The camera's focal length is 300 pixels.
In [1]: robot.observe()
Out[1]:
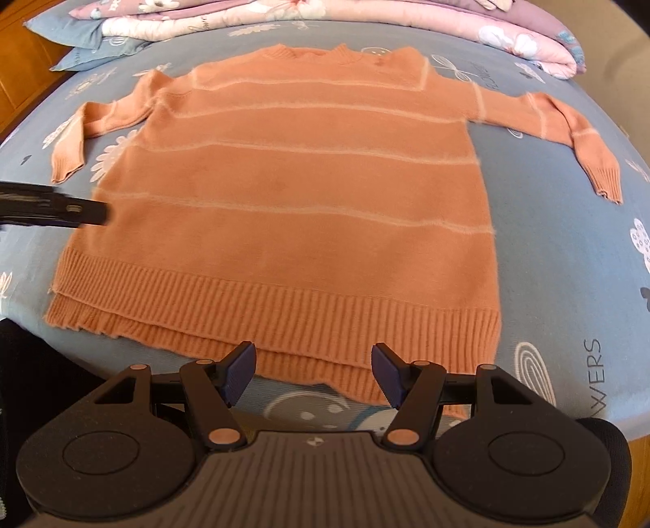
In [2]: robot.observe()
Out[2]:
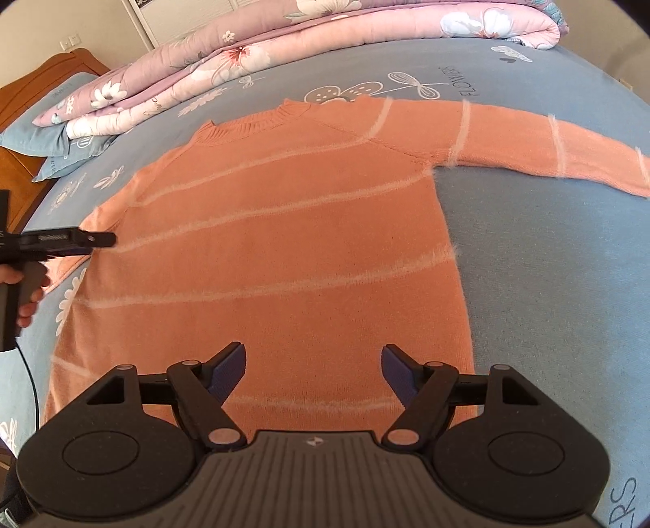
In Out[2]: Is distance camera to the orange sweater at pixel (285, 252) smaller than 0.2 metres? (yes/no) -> no
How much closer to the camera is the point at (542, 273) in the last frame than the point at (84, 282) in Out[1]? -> 0.061 metres
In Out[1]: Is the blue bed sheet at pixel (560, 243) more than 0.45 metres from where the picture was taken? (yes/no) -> no
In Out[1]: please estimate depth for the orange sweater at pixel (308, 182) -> about 0.280 metres
